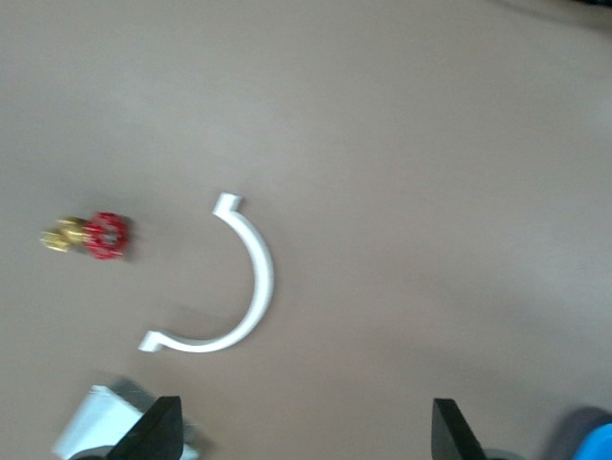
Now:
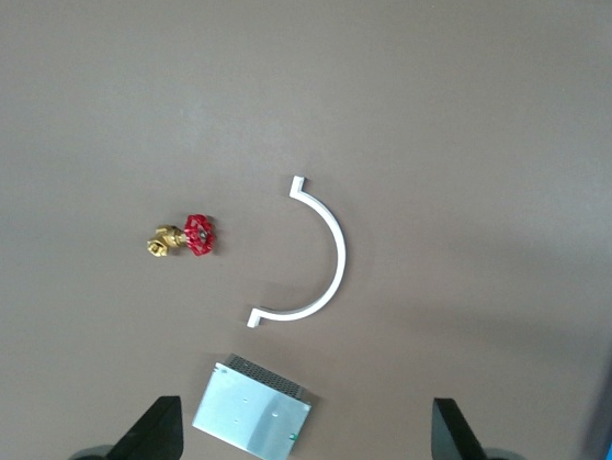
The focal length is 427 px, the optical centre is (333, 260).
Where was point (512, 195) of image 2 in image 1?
[463, 262]
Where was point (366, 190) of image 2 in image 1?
[306, 224]
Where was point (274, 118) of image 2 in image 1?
[219, 123]
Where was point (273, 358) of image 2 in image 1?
[168, 390]
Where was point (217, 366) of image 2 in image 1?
[96, 388]
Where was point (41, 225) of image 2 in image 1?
out of view
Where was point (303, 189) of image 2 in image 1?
[237, 208]
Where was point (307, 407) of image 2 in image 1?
[196, 454]
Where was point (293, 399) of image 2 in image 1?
hidden
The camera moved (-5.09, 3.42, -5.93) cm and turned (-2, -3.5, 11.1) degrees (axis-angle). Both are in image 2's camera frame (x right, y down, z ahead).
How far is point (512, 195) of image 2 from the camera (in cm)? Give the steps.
In image 1: (463, 262)
Lens distortion: small
Without the rotation = (463, 262) rotated by (2, 3.5, -11.1) degrees = (489, 219)
Disparity in y = 219 − 195 = 24 px
Pixels from centre = 219 − 260 = -41 px
Depth = (focal length × move down − pixels from centre × move ahead) ÷ disparity = (427 × 3.42 − (-41) × (-5.93)) ÷ 24 = (1460.34 − 243.13) ÷ 24 = 1217.21 ÷ 24 = 50.7 cm
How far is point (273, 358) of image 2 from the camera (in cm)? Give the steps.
In image 1: (168, 390)
Lens distortion: small
Without the rotation = (168, 390) rotated by (2, 3.5, -11.1) degrees = (224, 397)
Disparity in x = 224 − 273 = -49 px
Pixels from centre = 224 − 333 = -109 px
Depth = (focal length × move right − pixels from centre × move ahead) ÷ disparity = (427 × (-5.09) − (-109) × (-5.93)) ÷ (-49) = (-2173.43 − 646.37) ÷ (-49) = -2819.8 ÷ (-49) = 57.5 cm
